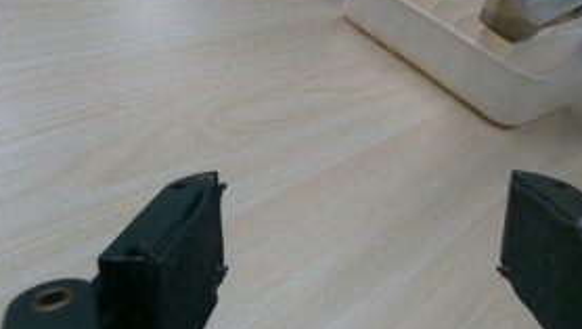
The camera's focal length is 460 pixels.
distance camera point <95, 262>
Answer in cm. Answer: 20.0 centimeters
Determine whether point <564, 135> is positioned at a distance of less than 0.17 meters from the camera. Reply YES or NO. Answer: NO
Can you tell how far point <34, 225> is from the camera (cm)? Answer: 20.9 centimeters
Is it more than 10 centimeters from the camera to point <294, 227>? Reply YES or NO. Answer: YES
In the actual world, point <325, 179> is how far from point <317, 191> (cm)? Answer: 1.3 centimeters
